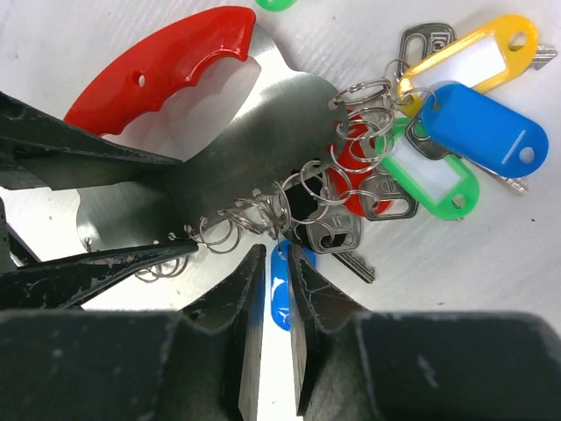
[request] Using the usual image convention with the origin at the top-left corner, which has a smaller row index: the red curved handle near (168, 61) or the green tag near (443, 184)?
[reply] the red curved handle
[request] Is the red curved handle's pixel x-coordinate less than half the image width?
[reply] yes
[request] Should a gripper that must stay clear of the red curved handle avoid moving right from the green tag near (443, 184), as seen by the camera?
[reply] no
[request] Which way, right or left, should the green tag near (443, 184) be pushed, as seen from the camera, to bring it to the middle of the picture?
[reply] left
